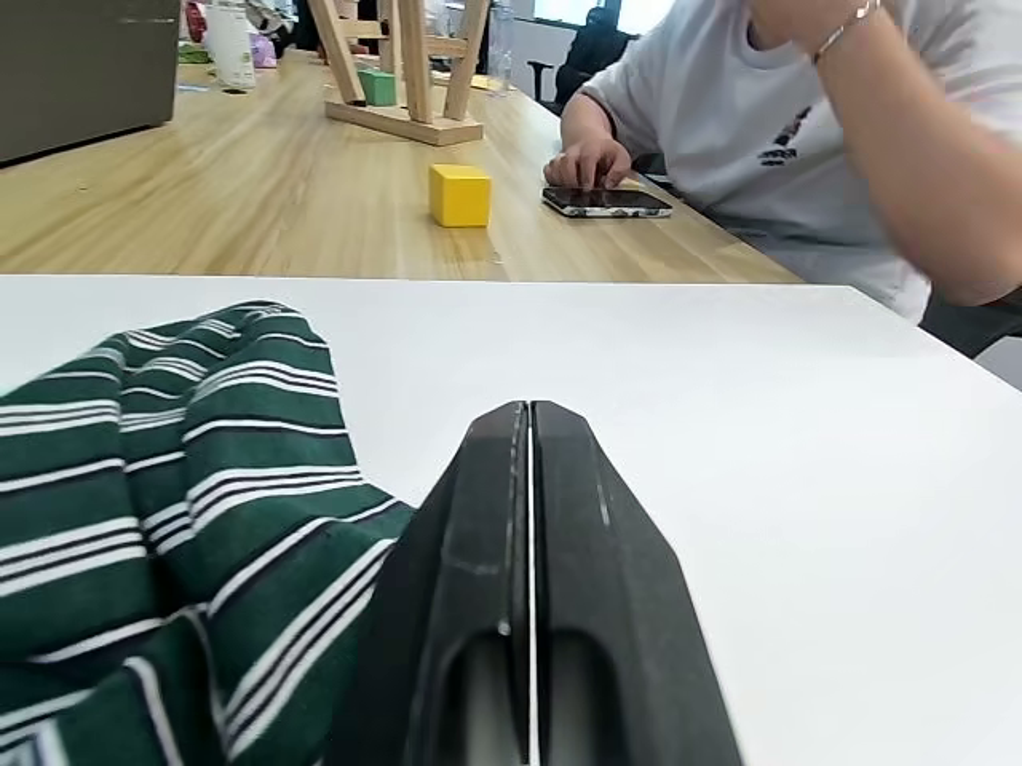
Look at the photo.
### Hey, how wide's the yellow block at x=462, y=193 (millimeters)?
51 mm

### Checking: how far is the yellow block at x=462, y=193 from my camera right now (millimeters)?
403 mm

